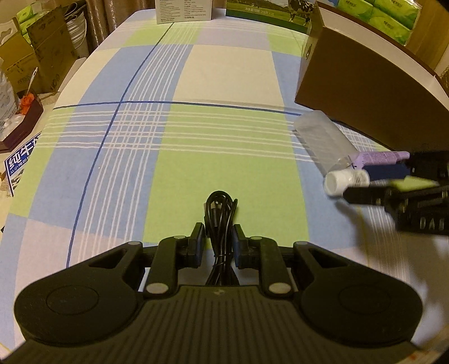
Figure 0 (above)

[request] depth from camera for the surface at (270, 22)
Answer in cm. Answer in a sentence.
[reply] I'd estimate 41.4 cm.
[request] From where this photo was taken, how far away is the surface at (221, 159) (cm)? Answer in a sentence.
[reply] The depth is 21.1 cm.
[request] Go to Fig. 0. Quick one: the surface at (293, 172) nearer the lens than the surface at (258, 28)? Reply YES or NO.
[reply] YES
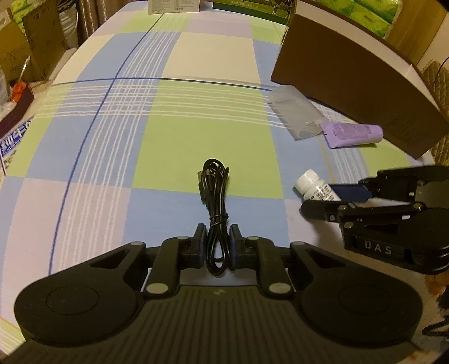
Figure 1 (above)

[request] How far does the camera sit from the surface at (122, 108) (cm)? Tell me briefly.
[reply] Somewhere near 23.2 cm.
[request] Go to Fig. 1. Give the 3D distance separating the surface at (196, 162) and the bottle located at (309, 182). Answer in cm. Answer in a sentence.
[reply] My estimate is 11.2 cm.
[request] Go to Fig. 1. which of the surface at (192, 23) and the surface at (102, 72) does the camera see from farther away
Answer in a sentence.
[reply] My answer is the surface at (192, 23).
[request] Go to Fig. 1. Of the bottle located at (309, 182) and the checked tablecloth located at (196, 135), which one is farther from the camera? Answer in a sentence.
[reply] My answer is the checked tablecloth.
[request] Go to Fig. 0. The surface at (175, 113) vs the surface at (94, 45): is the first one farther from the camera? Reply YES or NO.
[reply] NO
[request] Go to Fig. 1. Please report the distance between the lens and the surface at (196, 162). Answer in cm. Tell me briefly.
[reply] 20.8 cm from the camera.
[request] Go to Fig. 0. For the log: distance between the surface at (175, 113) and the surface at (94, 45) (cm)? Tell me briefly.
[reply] Straight line: 150.4 cm.
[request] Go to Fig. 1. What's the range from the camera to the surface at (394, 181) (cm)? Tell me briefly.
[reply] 14.5 cm, roughly.
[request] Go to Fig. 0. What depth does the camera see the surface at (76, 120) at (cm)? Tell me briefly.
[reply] 22.8 cm from the camera.
